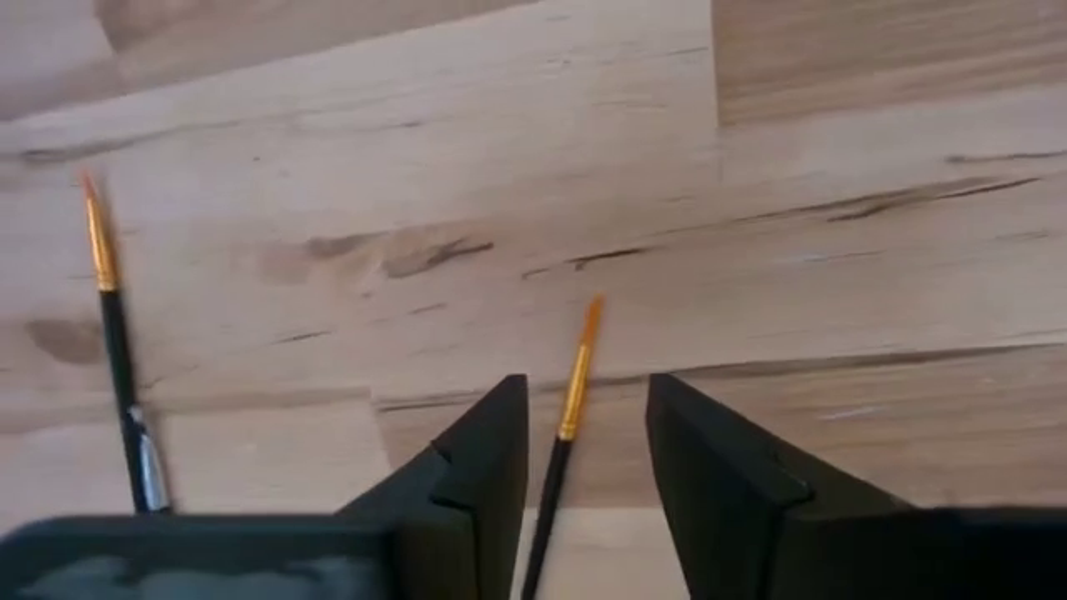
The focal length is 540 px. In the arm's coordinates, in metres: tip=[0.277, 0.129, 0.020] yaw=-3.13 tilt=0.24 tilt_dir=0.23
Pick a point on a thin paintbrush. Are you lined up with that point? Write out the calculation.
Thin paintbrush: at (577, 387)
Where the gripper would land: (612, 332)
Gap right in the image ~ -0.008 m
Gap up in the image ~ -0.017 m
Image right, in the arm's axes = (cos(yaw), sin(yaw)) = (cos(-3.13), sin(-3.13)) = (-1.000, -0.012)
Image up, in the arm's axes = (-sin(yaw), cos(yaw)) = (0.012, -1.000)
Move = gap right * image right + gap up * image up = -0.008 * (-1.000, -0.012) + (-0.017) * (0.012, -1.000) = (0.008, 0.017) m
Goal = tip + move = (0.277, 0.129) + (0.008, 0.017) = (0.285, 0.146) m
Distance to move = sqrt(0.008**2 + 0.017**2) = 0.019 m
Lined up (within 0.02 m)? 0.019 < 0.02, so yes
